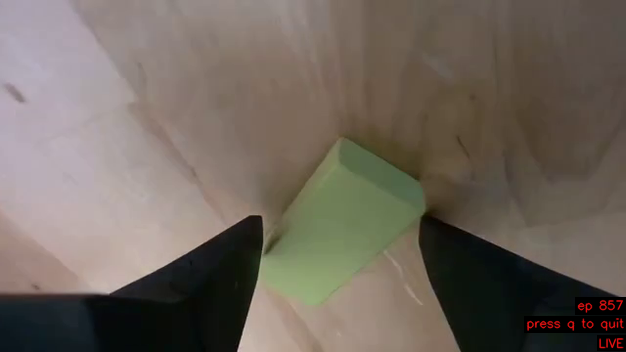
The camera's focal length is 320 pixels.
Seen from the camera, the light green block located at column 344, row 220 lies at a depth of 96 mm.
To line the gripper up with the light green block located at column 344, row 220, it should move 2 mm to the left and 11 mm up.
